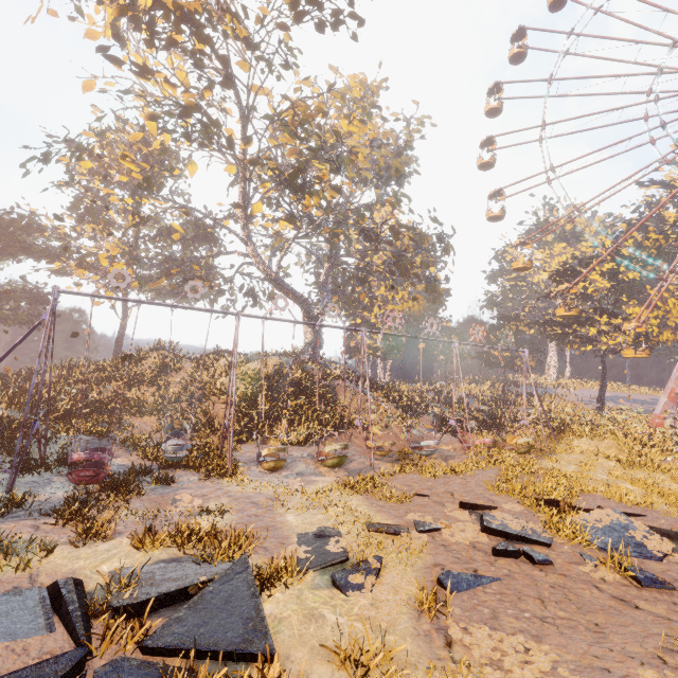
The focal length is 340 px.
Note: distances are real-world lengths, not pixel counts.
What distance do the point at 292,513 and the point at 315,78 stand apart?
2914cm

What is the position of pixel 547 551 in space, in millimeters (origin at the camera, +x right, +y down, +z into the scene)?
(5042, 5145, 8211)

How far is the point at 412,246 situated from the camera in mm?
57531

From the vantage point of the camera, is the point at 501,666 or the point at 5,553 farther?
the point at 5,553

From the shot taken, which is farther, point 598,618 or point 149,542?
point 149,542

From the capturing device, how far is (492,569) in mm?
7266

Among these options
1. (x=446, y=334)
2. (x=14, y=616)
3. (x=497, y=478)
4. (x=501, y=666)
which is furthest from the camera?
(x=446, y=334)

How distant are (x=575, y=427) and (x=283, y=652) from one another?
82.8 feet

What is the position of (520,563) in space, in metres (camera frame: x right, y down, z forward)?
(4.07, 5.02, 7.60)

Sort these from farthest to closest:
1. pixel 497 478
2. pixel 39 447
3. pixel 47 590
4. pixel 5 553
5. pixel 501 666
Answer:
pixel 497 478 > pixel 39 447 > pixel 5 553 > pixel 47 590 > pixel 501 666

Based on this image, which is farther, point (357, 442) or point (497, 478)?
point (357, 442)

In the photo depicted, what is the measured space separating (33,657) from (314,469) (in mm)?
11033

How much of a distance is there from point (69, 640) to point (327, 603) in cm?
378

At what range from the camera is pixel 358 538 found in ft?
27.0

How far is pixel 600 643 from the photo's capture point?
204 inches

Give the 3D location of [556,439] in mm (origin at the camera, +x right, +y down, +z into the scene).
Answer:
(14931, 6866, 23250)

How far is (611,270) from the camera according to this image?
3772cm

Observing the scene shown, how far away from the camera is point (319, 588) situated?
6.25 m

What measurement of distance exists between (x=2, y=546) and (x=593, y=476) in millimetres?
20541

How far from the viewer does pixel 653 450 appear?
63.8ft

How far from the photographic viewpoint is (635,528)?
9.42 metres

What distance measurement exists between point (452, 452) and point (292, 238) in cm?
1770

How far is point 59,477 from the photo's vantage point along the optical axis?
11453 millimetres
